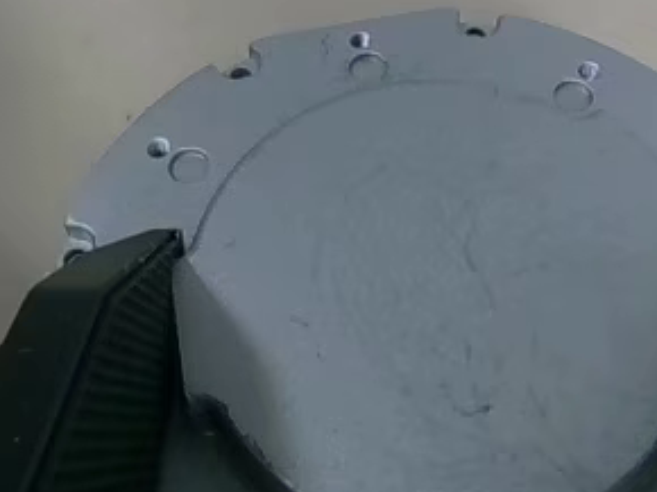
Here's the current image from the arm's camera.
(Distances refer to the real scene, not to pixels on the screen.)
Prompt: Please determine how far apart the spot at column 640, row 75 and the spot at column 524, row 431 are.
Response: Just about 0.050 m.

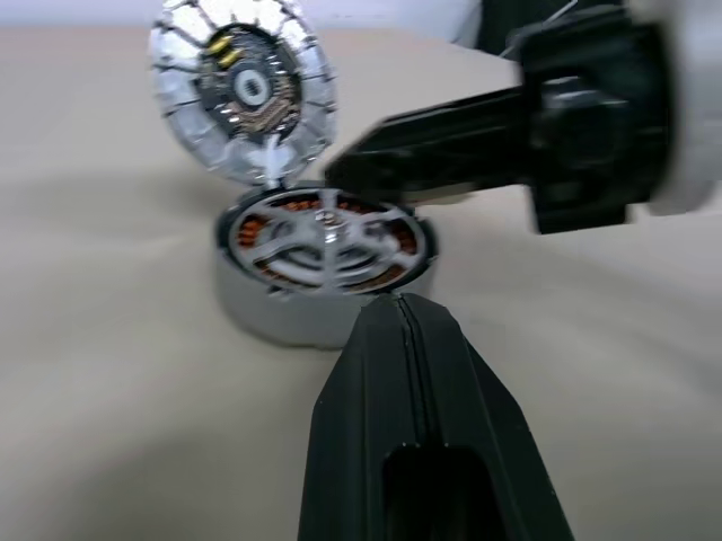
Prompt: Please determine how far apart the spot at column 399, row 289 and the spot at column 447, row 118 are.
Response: Just about 0.062 m.

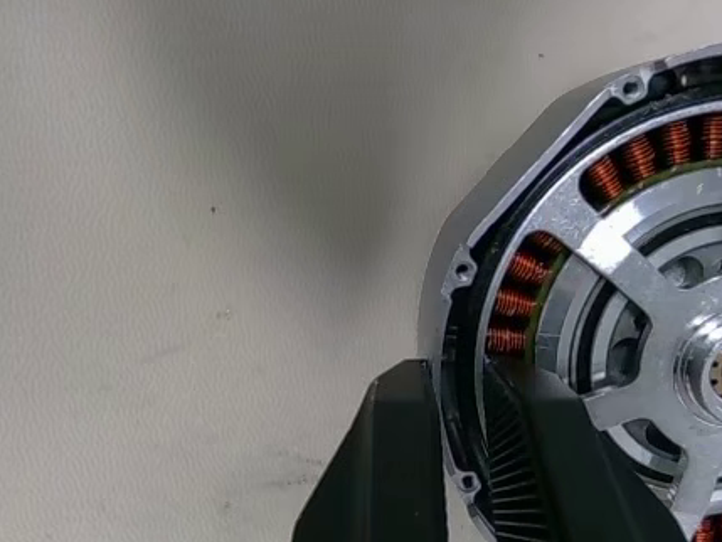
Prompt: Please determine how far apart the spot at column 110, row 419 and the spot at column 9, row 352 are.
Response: Just about 0.019 m.

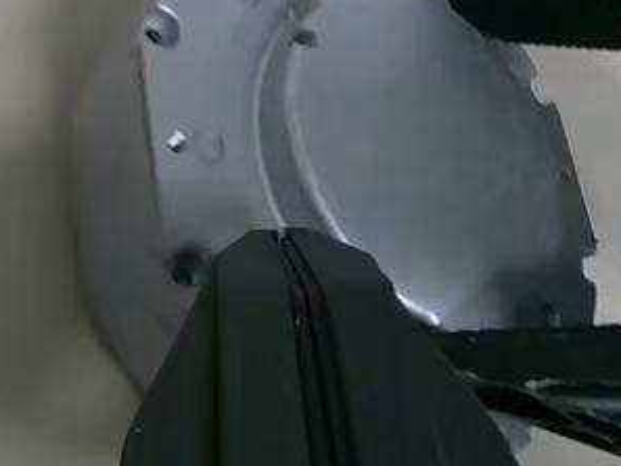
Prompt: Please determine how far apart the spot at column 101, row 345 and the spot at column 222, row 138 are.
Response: Just about 0.038 m.

